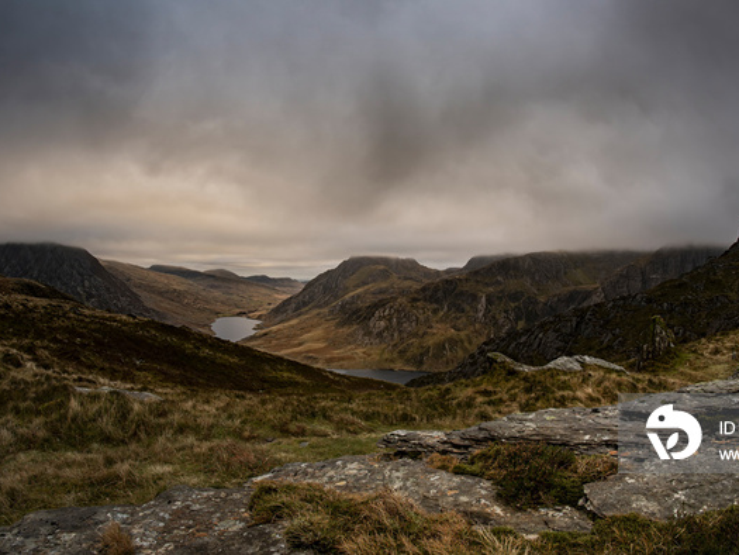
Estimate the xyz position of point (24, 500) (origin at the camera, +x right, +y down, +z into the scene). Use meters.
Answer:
(-7.96, 5.22, 9.45)

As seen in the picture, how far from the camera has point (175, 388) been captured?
121 feet

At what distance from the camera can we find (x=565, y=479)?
741 centimetres

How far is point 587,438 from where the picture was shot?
8.95 m

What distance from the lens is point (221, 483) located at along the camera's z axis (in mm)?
10449

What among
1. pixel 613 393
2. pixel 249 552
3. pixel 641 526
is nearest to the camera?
pixel 641 526

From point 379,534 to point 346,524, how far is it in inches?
26.4

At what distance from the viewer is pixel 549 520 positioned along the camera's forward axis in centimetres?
644

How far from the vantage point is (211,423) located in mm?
16722

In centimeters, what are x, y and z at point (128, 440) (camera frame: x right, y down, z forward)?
(-874, 602, 1464)

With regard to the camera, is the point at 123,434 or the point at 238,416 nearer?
the point at 123,434

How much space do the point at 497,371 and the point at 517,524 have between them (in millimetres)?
21257

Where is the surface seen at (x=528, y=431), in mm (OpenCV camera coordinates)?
(4285, 4136, 9822)

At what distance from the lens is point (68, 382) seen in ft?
69.2

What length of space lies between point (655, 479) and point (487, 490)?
10.4ft

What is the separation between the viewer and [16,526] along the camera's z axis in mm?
7415

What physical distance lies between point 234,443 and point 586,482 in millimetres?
11175

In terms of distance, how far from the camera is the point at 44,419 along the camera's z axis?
14.9 m

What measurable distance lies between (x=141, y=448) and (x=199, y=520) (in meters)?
7.18

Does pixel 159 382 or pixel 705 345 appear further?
pixel 159 382

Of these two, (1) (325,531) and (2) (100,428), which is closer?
(1) (325,531)

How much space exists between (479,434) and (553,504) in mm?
3317

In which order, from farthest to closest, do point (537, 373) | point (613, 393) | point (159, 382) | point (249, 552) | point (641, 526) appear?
point (159, 382)
point (537, 373)
point (613, 393)
point (249, 552)
point (641, 526)
